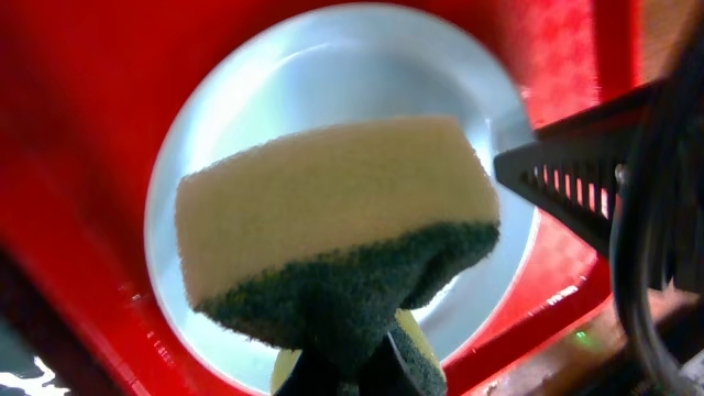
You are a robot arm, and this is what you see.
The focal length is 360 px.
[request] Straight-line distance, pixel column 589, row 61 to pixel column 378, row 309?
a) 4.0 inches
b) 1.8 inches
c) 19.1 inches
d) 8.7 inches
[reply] d) 8.7 inches
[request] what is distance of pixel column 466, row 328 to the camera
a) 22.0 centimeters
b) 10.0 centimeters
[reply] a) 22.0 centimeters
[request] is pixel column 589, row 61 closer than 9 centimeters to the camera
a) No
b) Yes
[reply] a) No
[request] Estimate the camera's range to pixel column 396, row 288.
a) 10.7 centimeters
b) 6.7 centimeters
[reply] b) 6.7 centimeters
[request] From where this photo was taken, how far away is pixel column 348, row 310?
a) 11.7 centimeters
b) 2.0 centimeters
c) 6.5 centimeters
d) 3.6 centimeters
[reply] c) 6.5 centimeters
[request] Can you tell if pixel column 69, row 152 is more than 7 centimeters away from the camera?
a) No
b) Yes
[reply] b) Yes
